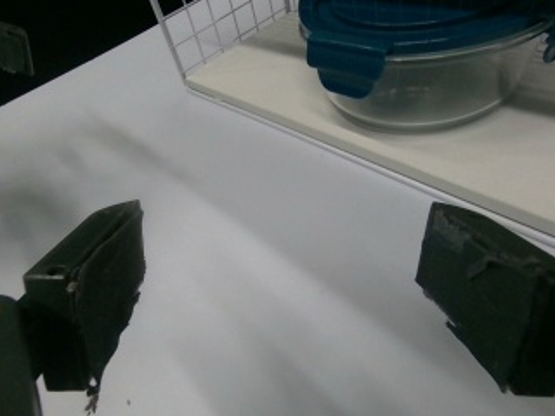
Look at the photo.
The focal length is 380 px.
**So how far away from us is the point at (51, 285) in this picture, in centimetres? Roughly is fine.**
6 centimetres or so.

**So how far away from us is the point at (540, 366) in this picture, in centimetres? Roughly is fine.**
7 centimetres or so.

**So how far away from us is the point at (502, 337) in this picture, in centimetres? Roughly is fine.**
7 centimetres or so.

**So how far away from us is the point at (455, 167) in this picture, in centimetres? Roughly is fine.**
22 centimetres or so.

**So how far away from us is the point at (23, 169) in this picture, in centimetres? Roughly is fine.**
33 centimetres or so.

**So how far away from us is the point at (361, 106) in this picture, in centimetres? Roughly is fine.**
25 centimetres or so.

